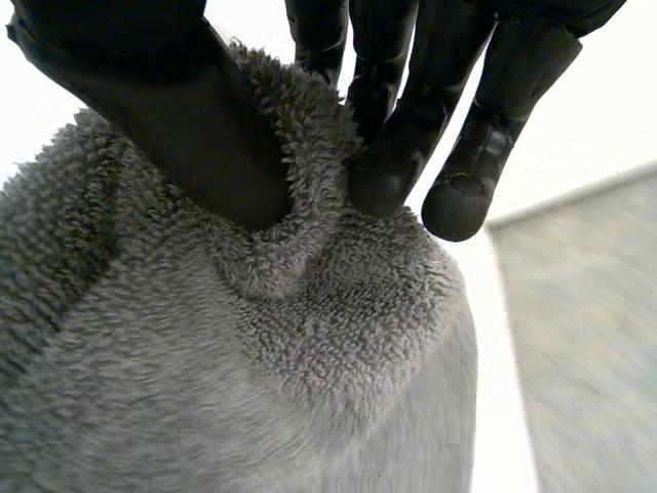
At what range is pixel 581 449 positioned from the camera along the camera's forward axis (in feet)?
1.778

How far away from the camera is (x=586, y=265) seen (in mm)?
683

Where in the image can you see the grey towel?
[308, 359]

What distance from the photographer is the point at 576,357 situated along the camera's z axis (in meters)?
0.610

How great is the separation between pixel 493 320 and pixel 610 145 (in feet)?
1.187

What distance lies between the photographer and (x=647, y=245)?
0.639 m

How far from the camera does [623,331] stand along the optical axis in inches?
23.26

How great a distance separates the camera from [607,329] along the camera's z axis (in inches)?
23.87

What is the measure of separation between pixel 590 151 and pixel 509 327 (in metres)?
0.334

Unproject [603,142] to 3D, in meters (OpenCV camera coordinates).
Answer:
(0.471, -0.171, 0.678)

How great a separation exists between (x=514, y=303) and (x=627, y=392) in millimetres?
214

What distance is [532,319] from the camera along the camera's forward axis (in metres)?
0.687

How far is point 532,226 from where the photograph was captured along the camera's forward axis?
794 mm

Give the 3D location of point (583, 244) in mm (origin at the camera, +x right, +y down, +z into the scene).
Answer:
(456, 3, 707)

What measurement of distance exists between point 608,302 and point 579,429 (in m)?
0.202
